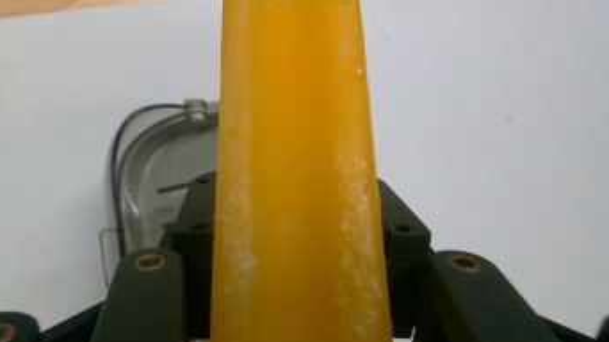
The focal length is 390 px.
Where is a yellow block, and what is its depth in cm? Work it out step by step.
Location: (300, 328)
Edge pixels: (216, 211), (378, 211)
Apparent size = 378 − 216 = 162 px
Real size ≈ 3.2 cm
Distance = focal length × real size ÷ apparent size = 390 × 3.2 ÷ 162 = 7.7 cm
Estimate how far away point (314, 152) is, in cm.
7.9
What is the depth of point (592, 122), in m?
0.284
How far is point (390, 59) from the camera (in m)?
0.258
